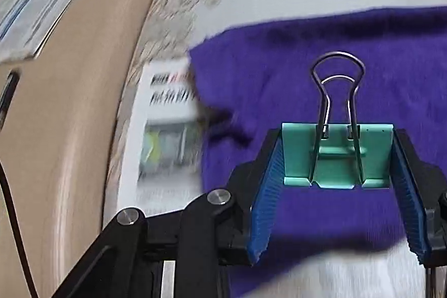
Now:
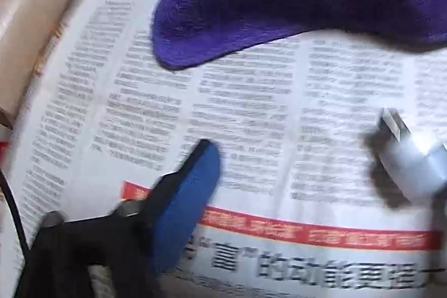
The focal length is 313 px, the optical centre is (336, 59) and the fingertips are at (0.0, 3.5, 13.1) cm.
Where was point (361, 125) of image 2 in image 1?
out of view
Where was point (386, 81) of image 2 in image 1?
[370, 279]
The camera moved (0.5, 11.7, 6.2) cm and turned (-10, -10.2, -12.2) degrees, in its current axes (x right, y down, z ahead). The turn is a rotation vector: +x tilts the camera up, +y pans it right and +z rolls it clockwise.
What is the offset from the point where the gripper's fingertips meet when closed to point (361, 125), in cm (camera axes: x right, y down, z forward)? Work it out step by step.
In image 1: out of view, so can't triangulate
Estimated depth ≈ 12.7 cm
Right of the camera = (x − centre x) × depth / focal length = (361 − 336) × 12.7 / 313 = 1.0 cm
Down from the camera = (y − centre y) × depth / focal length = (125 − 59) × 12.7 / 313 = 2.7 cm
From the fingertips = (right, down, depth) − fingertips = (1.0, 2.7, 12.7) − (0.0, 3.5, 13.1) = (1.0, -0.8, -0.4) cm
Between the fingers? yes
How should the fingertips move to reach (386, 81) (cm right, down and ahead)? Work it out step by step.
In image 1: (370, 279)
Lens distortion: too large to triangulate
Estimated depth ≈ 13.9 cm
Right of the camera = (x − centre x) × depth / focal length = (386 − 336) × 13.9 / 313 = 2.2 cm
Down from the camera = (y − centre y) × depth / focal length = (81 − 59) × 13.9 / 313 = 1.0 cm
From the fingertips = (right, down, depth) − fingertips = (2.2, 1.0, 13.9) − (0.0, 3.5, 13.1) = (2.2, -2.5, 0.8) cm
Between the fingers? no
